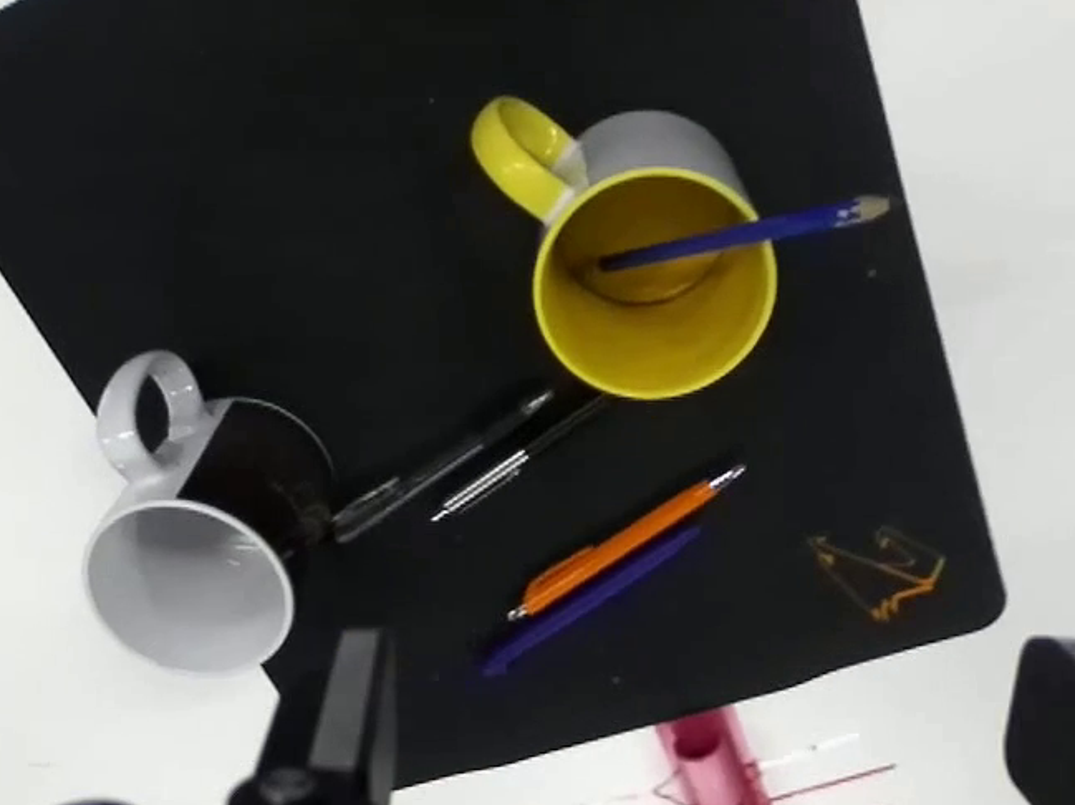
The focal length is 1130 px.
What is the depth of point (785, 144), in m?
0.450
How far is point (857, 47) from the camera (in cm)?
43.0
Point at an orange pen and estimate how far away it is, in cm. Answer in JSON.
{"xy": [577, 570], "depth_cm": 54.9}
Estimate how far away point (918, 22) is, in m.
0.424
